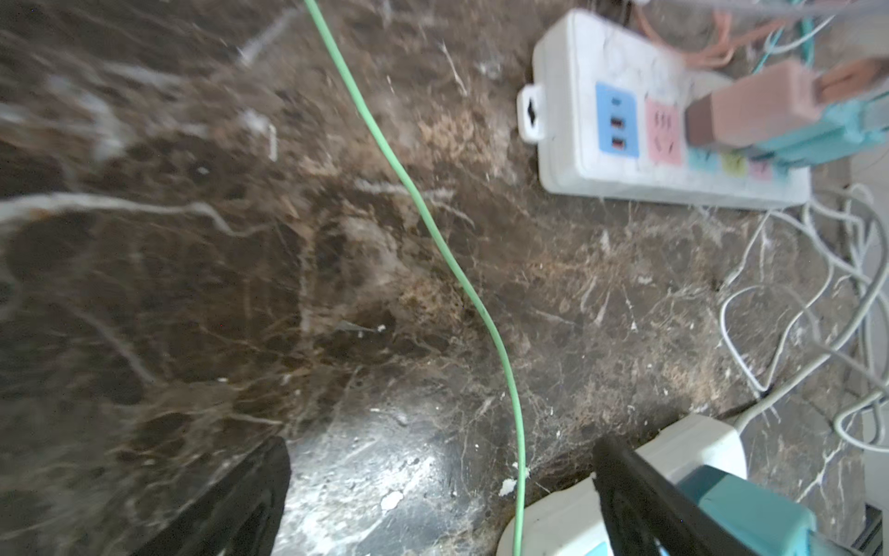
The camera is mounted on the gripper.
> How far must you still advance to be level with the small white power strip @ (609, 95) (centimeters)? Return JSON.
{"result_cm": 12}
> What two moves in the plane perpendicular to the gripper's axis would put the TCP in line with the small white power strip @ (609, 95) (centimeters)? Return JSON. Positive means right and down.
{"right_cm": 9, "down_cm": -9}
